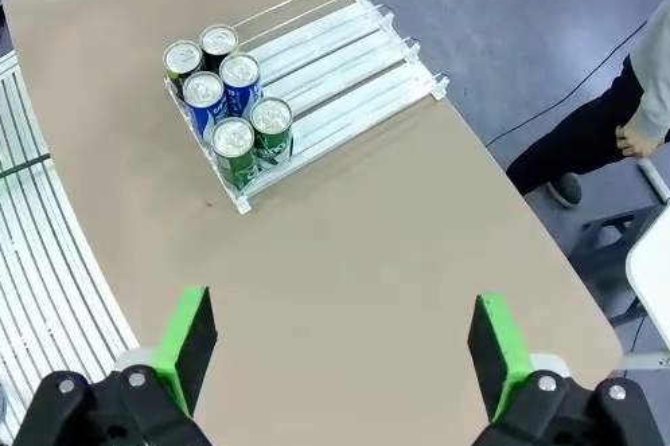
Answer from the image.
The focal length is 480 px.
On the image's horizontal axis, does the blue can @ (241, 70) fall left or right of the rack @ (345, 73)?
left
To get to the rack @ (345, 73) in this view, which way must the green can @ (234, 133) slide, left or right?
right
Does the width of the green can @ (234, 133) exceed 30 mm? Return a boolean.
True
